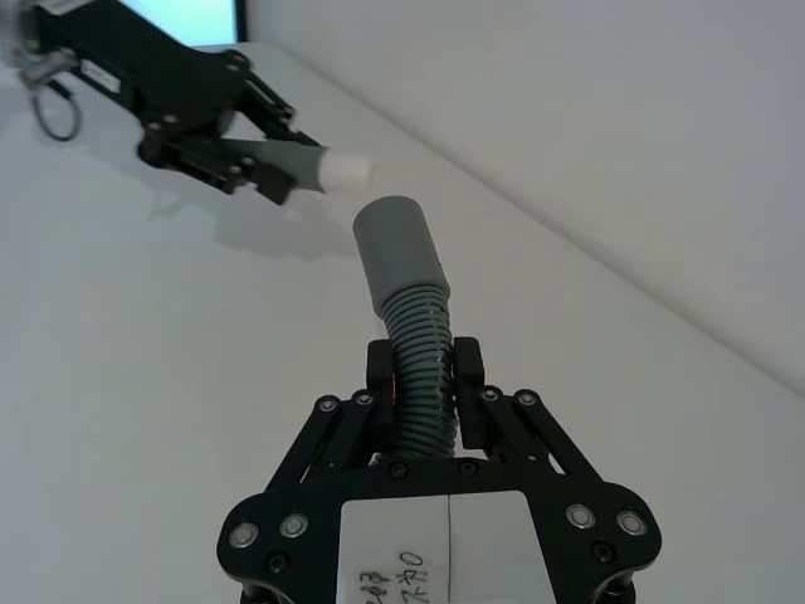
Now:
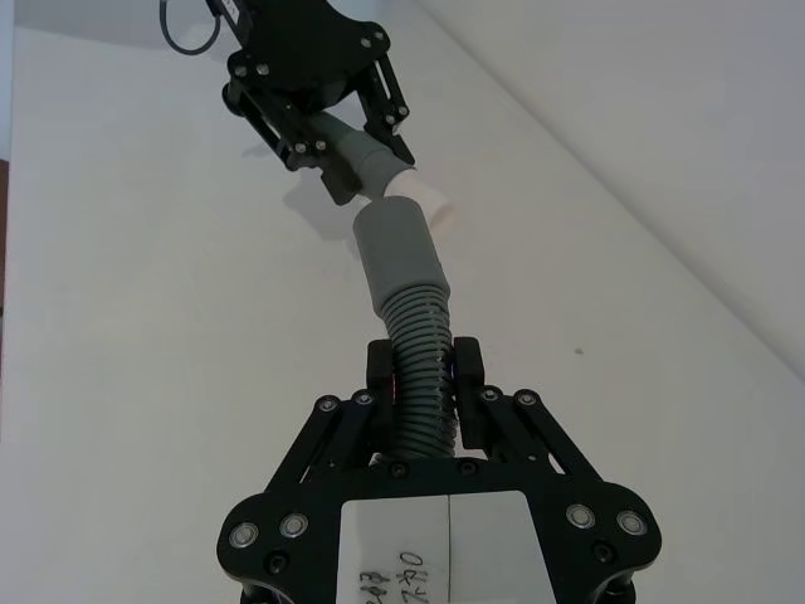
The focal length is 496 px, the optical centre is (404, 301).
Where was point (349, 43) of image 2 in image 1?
moved
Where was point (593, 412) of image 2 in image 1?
hidden
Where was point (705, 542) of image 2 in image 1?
hidden
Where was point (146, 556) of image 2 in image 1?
out of view
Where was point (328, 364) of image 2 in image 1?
[179, 425]
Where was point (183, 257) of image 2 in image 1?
out of view
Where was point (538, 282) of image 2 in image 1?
hidden
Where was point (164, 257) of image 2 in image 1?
out of view
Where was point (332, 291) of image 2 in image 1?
[172, 346]
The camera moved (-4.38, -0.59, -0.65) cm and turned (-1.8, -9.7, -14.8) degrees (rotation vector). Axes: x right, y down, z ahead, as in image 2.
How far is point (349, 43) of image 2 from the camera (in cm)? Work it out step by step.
In image 1: it moved, so can't triangulate
Depth by eye ≈ 23.4 cm
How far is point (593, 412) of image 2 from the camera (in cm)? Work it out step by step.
In image 1: hidden, so can't triangulate
Depth by eye ≈ 31.5 cm
